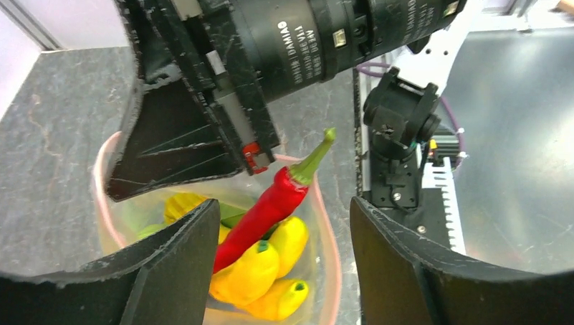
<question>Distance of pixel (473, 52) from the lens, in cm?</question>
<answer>That's 55.4 cm.</answer>
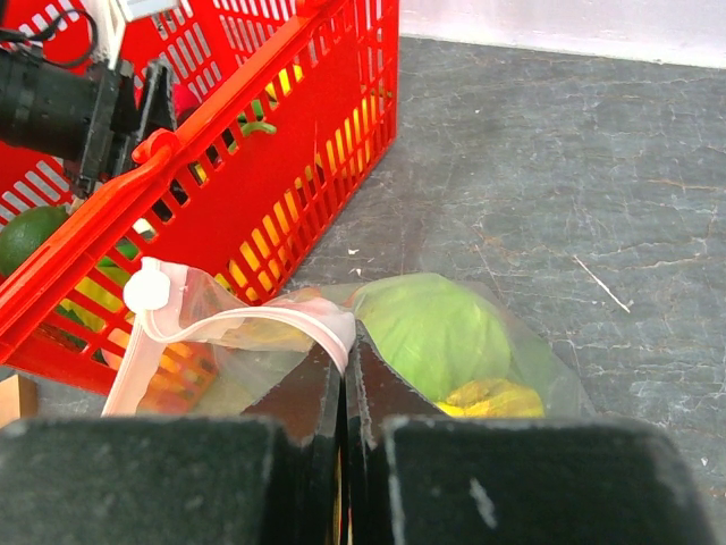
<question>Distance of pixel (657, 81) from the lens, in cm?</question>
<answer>That's 55.4 cm.</answer>
